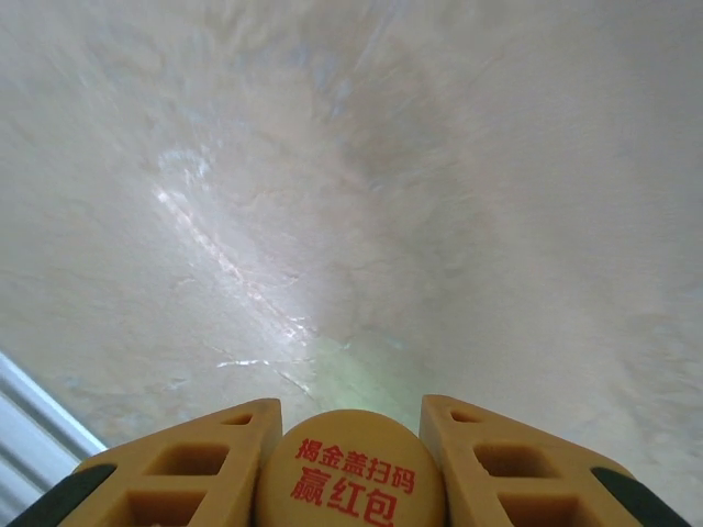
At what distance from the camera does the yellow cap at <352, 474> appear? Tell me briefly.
About 2.6in.
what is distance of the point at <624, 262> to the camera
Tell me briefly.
Close to 7.0in.
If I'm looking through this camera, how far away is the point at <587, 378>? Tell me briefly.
7.7in, roughly.
